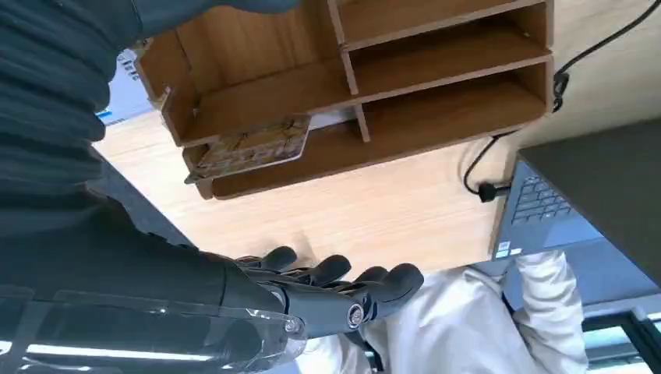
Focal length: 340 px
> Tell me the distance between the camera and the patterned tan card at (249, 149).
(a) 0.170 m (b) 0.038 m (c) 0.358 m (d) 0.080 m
(a) 0.170 m
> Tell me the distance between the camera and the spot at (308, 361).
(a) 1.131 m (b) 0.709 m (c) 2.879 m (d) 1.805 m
(b) 0.709 m
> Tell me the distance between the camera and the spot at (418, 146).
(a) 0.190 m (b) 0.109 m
(a) 0.190 m
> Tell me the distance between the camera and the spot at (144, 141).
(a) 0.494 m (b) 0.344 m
(b) 0.344 m
